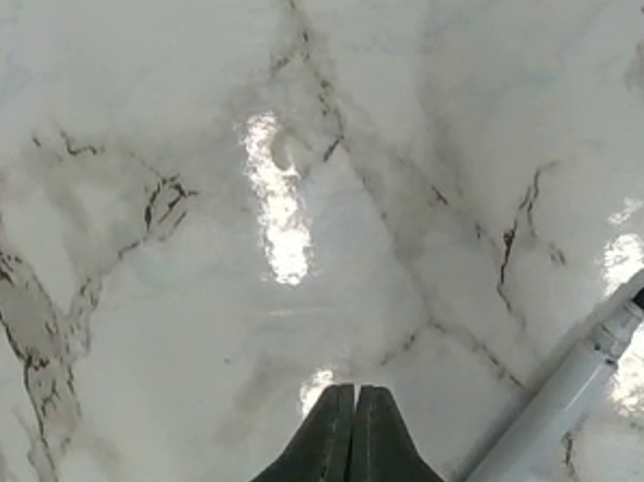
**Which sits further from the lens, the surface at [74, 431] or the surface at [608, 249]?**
the surface at [74, 431]

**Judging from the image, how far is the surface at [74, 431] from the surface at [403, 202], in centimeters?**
9.2 centimeters

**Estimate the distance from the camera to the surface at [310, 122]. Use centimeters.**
16.3 centimeters

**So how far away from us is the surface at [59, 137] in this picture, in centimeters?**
17.4 centimeters

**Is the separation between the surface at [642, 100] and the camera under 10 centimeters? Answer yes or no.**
no

